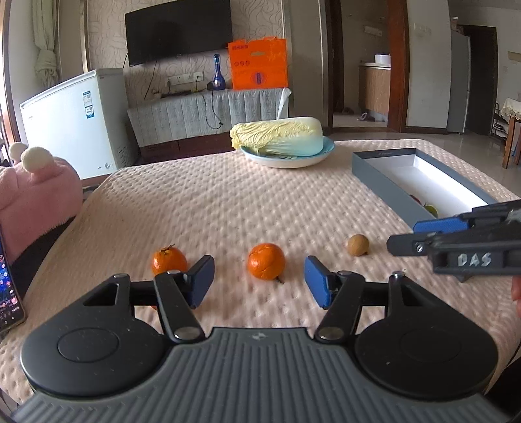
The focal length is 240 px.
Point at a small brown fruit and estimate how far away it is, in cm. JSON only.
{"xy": [357, 245], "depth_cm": 25.5}
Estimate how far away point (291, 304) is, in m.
0.22
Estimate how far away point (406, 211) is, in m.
0.29
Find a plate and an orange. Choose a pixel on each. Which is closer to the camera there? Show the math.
Plate: pixel (290, 161), depth ≈ 45.1 cm
Orange: pixel (266, 261), depth ≈ 23.2 cm
Comparison: 23.2 < 45.1
Answer: orange
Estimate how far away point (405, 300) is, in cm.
7.9
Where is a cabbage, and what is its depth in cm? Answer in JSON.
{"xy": [280, 135], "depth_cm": 48.4}
